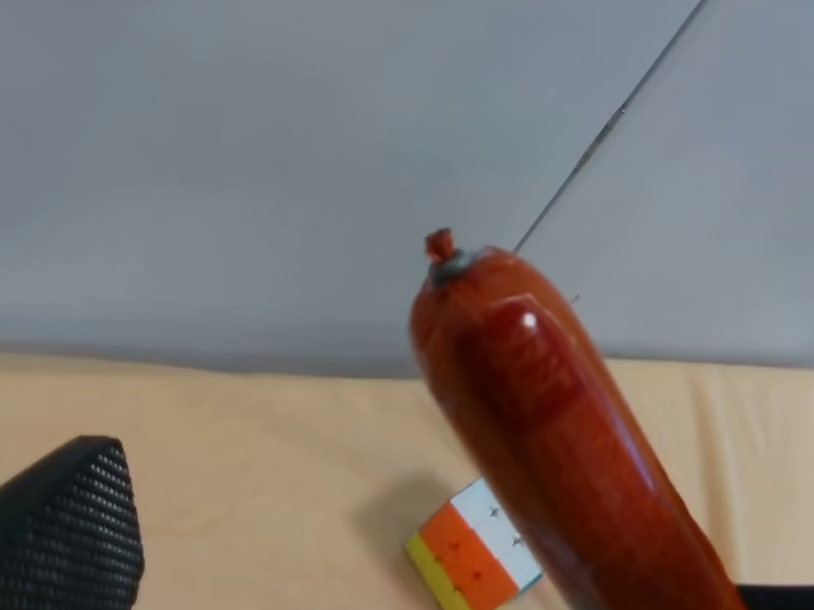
Is the stick at (558, 423) within a radius of 10 mm around the gripper fingertips? Return a boolean.
false
